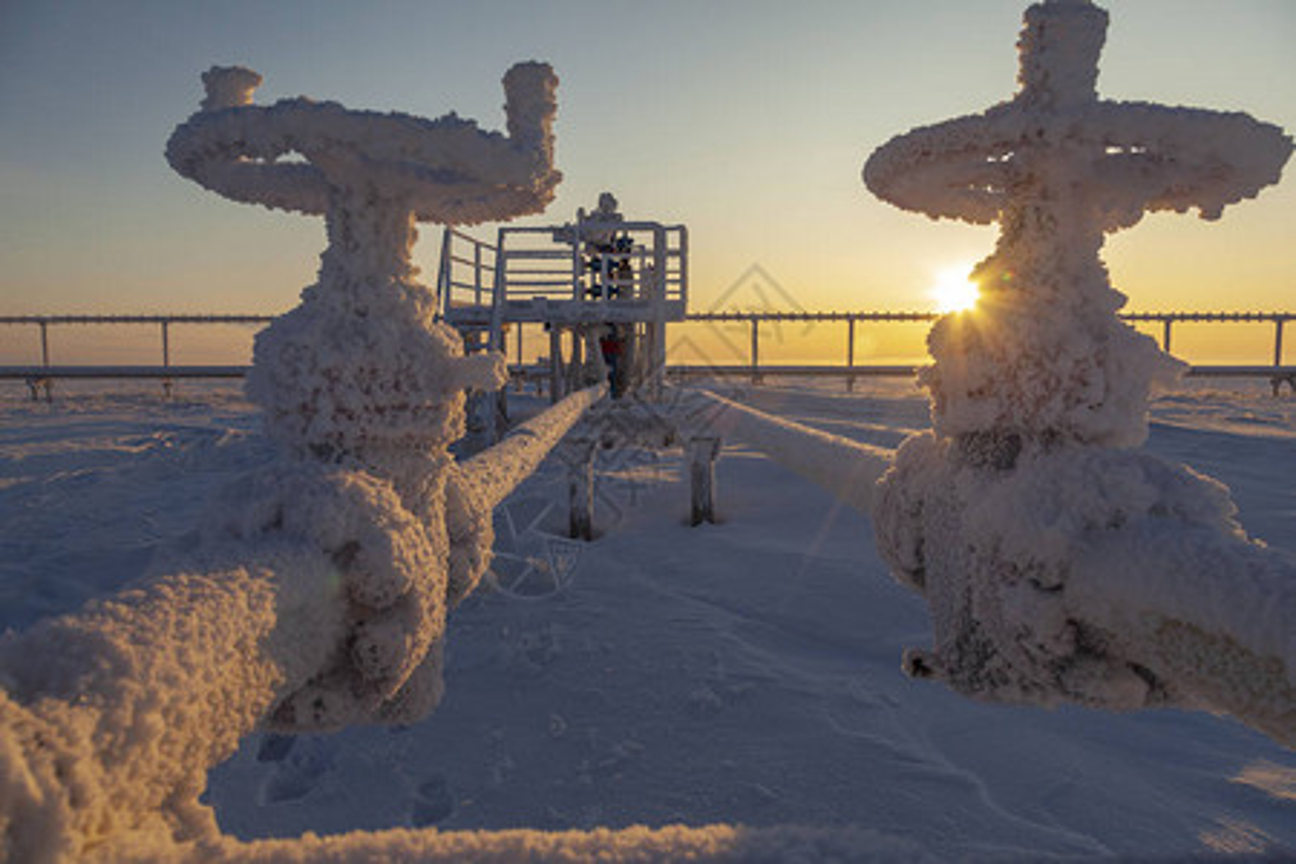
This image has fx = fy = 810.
The distance from the camera to the ice-covered wellhead at column 375, row 335 is nine hundred fifteen millimetres.
